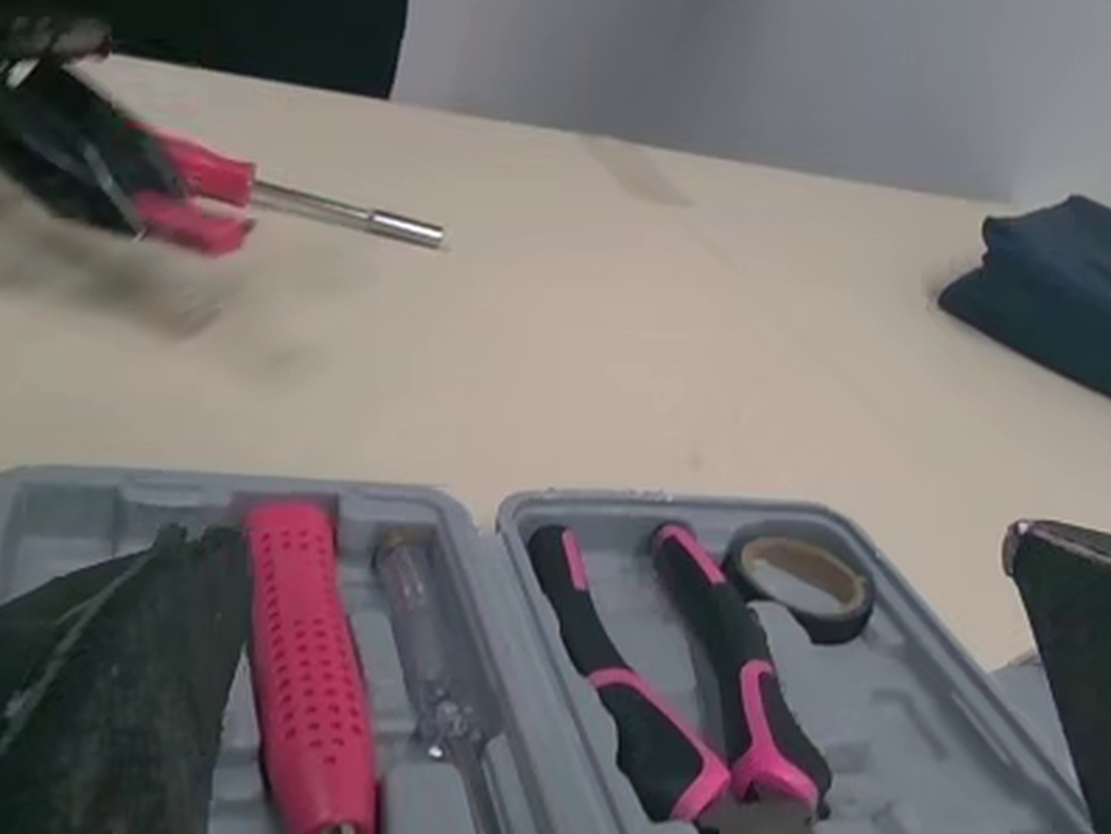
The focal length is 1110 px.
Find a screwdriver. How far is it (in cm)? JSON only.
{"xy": [309, 673], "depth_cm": 23.5}
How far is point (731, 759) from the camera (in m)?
0.255
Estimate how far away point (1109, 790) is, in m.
0.084
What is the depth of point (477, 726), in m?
0.242
